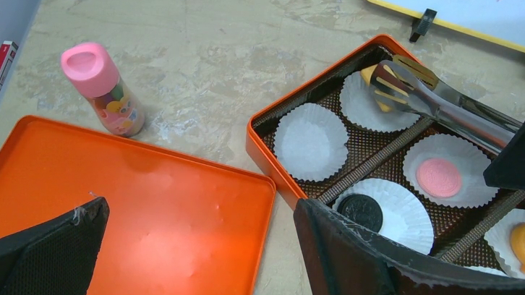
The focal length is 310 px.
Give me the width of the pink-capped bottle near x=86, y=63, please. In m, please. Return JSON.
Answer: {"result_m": 0.037}
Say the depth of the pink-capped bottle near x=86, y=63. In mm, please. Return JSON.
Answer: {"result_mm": 267}
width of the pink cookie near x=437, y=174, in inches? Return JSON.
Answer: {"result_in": 1.9}
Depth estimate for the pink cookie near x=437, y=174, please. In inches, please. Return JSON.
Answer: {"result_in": 13.1}
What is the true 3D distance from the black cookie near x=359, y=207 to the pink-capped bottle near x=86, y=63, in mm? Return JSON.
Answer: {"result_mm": 290}
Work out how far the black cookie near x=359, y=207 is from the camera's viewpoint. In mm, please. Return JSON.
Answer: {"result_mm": 310}
